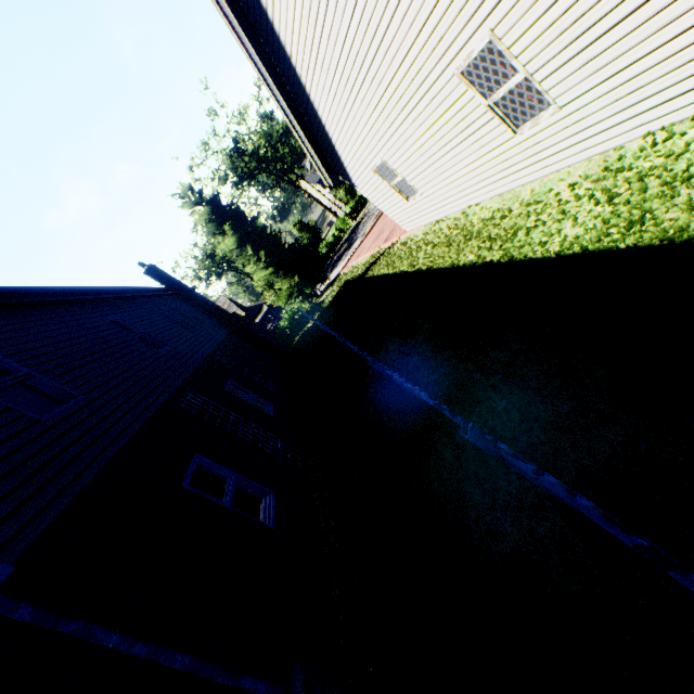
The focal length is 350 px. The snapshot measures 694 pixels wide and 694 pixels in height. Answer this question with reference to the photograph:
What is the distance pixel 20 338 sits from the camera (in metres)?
5.85

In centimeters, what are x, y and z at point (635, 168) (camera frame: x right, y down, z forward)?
(383, -236, 459)

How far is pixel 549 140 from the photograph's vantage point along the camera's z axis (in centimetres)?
588

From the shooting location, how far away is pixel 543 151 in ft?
20.2

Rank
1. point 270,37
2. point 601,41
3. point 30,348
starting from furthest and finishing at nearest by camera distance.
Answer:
point 270,37 > point 30,348 > point 601,41

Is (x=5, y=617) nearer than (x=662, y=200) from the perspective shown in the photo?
Yes

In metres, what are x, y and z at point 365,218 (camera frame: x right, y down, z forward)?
(2.21, -14.94, 40.34)

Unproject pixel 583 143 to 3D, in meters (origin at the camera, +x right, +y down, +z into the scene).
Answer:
(3.79, -3.25, 5.55)

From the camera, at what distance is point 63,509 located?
358 cm

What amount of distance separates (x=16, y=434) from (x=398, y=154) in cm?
936

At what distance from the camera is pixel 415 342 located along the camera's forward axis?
7.28 m

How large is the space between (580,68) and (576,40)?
37 centimetres

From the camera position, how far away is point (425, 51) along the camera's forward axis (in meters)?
5.80

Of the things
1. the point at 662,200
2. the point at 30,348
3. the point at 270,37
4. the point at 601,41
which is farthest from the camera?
the point at 270,37

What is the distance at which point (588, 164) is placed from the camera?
18.6ft

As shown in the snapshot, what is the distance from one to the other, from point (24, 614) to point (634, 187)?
753cm

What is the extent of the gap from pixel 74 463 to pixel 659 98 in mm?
8531

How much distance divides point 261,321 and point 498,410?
56617 mm

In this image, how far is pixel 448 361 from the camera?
5785mm

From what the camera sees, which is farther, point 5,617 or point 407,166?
point 407,166

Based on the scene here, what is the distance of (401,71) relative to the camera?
21.3ft

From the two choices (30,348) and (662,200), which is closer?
(662,200)

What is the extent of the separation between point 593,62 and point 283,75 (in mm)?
7398
